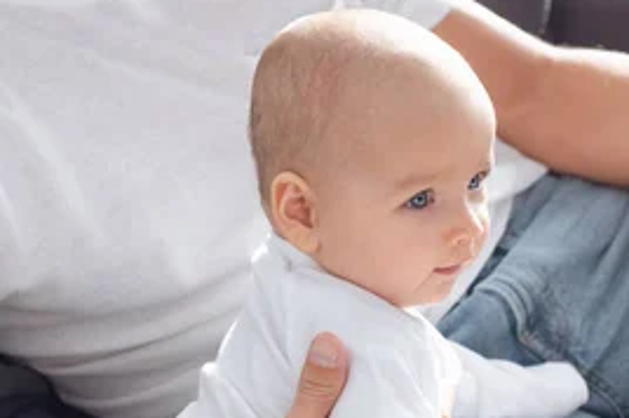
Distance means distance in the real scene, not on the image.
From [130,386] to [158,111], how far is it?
246mm

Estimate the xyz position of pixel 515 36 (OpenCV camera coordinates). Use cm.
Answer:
(19, -17, 163)

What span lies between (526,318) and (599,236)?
0.41 ft

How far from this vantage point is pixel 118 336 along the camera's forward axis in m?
1.44

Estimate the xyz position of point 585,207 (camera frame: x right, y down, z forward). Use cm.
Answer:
(26, 0, 164)

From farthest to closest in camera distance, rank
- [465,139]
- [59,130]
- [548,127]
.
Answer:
[548,127] → [59,130] → [465,139]

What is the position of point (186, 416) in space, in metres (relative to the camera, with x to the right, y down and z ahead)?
(-0.09, 0.15, 1.25)

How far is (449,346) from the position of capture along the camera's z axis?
131 cm

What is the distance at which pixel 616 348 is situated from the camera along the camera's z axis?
5.17 ft

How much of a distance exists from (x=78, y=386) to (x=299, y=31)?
1.66ft

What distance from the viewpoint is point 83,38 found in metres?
1.43

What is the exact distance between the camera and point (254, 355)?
1205 millimetres

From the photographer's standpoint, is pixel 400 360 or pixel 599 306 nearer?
pixel 400 360

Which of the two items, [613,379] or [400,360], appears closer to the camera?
[400,360]

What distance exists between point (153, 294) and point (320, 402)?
1.08 ft

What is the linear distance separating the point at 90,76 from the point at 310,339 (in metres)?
0.38

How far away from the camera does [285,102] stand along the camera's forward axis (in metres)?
1.13

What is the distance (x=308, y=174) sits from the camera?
1.12 meters

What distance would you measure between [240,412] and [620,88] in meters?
0.61

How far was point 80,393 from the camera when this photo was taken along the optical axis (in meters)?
1.52

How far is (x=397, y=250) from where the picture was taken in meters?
1.13

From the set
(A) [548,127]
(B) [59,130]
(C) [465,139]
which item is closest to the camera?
(C) [465,139]
